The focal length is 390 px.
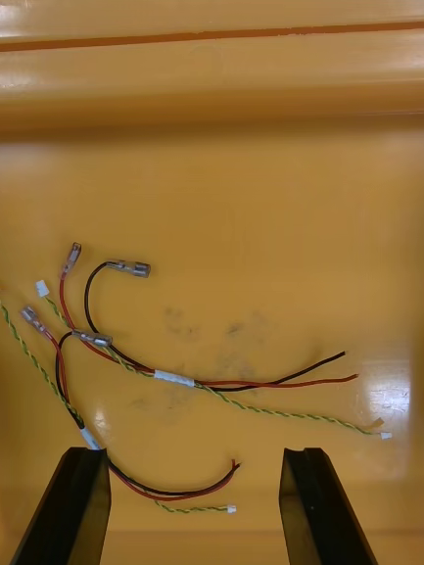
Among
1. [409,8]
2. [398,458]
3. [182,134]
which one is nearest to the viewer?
[409,8]

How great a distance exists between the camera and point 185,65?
117 millimetres

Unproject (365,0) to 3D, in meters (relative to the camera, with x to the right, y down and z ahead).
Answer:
(0.045, -0.083, 0.112)

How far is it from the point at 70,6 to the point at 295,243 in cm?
14.0

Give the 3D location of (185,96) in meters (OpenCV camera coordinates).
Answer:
(-0.008, -0.060, 0.122)

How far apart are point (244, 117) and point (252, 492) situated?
0.229 metres

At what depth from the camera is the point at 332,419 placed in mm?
240

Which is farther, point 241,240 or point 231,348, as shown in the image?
point 231,348

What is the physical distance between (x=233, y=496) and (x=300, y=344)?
0.118 m

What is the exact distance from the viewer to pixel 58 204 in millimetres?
193

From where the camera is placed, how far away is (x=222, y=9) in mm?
112

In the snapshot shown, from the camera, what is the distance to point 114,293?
21.0 centimetres

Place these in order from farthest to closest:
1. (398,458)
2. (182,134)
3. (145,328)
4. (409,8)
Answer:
1. (398,458)
2. (145,328)
3. (182,134)
4. (409,8)

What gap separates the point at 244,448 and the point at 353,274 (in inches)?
5.02

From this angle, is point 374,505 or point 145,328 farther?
point 374,505

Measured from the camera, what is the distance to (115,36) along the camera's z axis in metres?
0.114

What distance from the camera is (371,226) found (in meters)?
0.201

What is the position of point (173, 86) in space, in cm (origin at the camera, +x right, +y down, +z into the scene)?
(-1.2, -6.2, 11.9)

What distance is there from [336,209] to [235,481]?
18.2 centimetres

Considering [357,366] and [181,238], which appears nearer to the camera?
[181,238]

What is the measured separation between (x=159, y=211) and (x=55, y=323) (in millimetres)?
88

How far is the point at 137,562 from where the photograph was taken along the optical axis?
0.846ft

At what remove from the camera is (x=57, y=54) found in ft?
0.377
